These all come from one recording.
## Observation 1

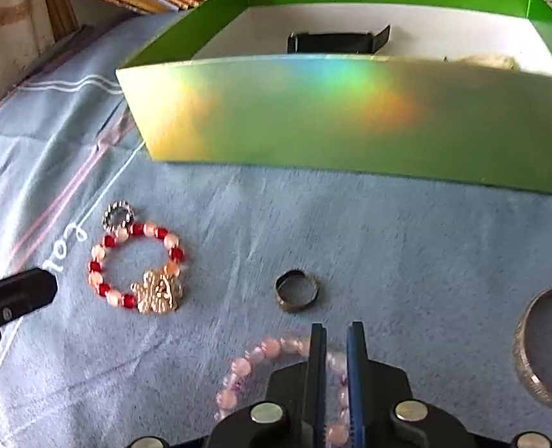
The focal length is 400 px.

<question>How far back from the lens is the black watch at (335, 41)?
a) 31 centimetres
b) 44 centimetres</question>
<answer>a)</answer>
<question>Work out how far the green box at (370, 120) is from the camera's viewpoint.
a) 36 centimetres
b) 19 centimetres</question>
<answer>b)</answer>
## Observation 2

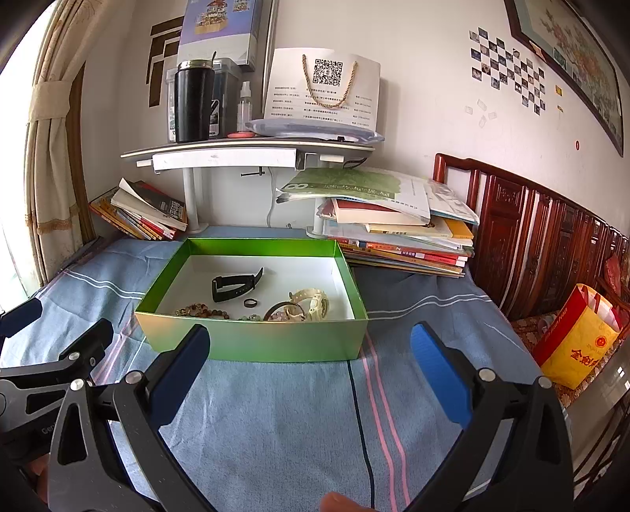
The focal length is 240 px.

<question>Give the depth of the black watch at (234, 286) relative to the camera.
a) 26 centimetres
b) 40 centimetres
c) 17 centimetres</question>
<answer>b)</answer>
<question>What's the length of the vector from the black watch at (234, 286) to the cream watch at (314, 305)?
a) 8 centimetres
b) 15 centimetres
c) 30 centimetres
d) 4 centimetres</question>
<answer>b)</answer>
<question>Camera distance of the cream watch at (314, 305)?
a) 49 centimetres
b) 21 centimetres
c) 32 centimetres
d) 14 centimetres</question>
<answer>c)</answer>
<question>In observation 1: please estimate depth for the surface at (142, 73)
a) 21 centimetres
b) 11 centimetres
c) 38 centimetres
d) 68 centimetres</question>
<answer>a)</answer>
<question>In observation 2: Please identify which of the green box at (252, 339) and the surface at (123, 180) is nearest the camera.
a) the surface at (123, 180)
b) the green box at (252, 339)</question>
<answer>b)</answer>
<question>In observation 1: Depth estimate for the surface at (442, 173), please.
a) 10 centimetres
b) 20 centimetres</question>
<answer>b)</answer>
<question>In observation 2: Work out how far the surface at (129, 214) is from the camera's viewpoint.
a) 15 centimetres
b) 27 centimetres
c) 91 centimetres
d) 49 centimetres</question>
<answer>d)</answer>
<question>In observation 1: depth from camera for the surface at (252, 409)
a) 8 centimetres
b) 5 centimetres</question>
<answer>a)</answer>
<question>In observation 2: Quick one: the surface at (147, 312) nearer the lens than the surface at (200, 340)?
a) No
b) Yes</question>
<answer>a)</answer>
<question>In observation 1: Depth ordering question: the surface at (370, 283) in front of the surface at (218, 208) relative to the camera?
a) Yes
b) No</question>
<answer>a)</answer>
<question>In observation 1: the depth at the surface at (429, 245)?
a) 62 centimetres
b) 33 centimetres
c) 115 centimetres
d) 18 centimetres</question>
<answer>d)</answer>
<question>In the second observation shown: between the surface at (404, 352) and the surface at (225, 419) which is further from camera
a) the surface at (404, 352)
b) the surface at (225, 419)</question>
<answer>a)</answer>
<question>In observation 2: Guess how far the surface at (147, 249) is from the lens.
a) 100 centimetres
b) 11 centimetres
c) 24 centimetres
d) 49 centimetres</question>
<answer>d)</answer>
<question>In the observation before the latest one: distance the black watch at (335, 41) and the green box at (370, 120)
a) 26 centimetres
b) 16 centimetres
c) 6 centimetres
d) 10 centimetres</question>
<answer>b)</answer>
